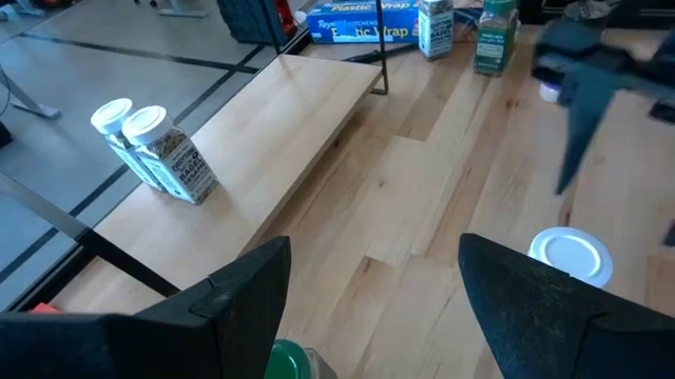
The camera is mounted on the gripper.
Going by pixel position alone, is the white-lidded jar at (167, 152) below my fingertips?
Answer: No.
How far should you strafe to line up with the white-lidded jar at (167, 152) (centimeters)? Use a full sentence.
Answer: The arm's lateral step to align the jaws with the white-lidded jar at (167, 152) is 18.2 cm to the left.
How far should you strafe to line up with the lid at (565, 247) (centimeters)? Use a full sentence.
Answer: The arm's lateral step to align the jaws with the lid at (565, 247) is 13.3 cm to the right.
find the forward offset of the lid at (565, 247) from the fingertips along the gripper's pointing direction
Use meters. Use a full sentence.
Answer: The approach depth from the fingertips to the lid at (565, 247) is about 0.094 m.
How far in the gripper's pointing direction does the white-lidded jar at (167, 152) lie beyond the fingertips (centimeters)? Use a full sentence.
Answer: In the gripper's forward direction, the gap from the tips to the white-lidded jar at (167, 152) measures 23.3 cm.
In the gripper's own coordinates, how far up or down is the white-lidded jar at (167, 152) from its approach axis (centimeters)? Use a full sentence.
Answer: The gripper's vertical error to the white-lidded jar at (167, 152), expressed in its own frame, is 2.2 cm down.
